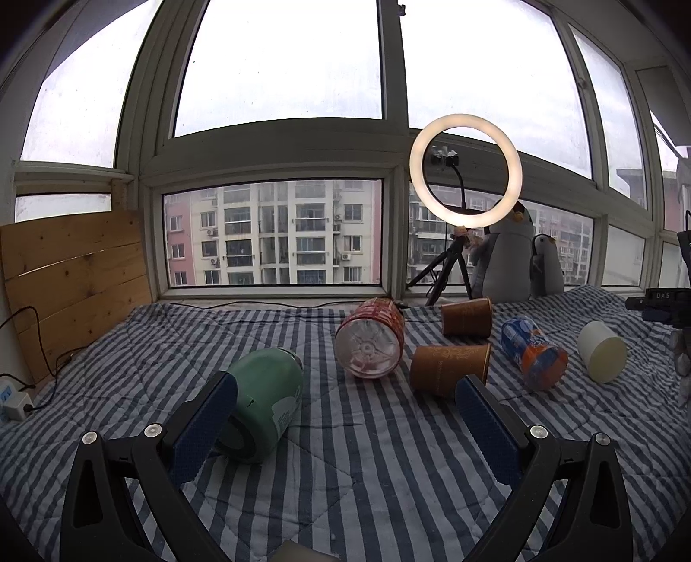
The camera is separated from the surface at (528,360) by 10.4 in.
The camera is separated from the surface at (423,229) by 26.2 in.
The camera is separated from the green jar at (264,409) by 7.1 in.
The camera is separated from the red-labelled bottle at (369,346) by 11.9 in.
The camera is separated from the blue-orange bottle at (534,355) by 10.1 in.
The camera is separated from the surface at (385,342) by 11.7 in.
